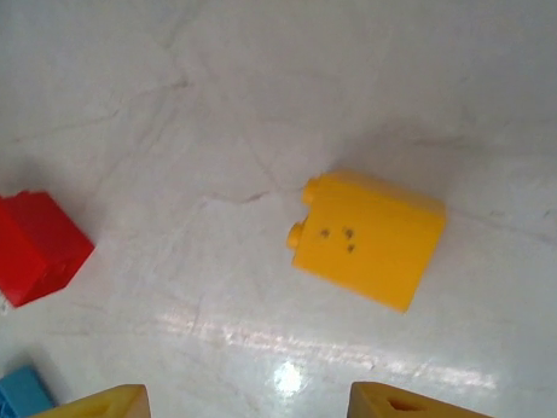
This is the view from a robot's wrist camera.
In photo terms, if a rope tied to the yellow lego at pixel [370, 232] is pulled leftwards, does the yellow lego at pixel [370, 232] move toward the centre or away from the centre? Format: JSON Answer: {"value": "toward the centre"}
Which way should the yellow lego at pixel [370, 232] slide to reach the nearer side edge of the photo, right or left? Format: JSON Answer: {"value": "right"}
